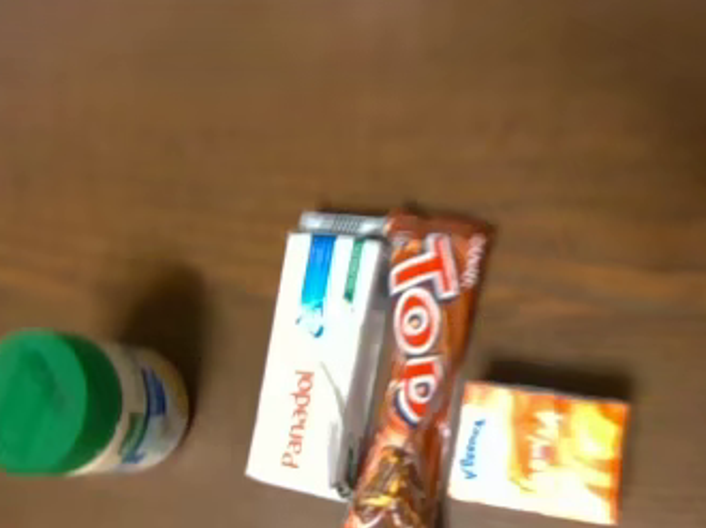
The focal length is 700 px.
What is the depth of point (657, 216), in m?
0.327
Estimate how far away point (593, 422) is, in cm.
29.7
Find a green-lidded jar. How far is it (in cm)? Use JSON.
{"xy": [71, 405], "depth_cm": 30.5}
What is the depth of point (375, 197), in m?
0.366
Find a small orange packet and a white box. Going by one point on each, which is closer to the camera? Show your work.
Small orange packet: pixel (546, 449), depth ≈ 30.2 cm
White box: pixel (311, 364), depth ≈ 33.4 cm
Compare the depths: 30.2 < 33.4
Answer: small orange packet
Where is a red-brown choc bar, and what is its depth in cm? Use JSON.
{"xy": [416, 392], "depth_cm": 32.1}
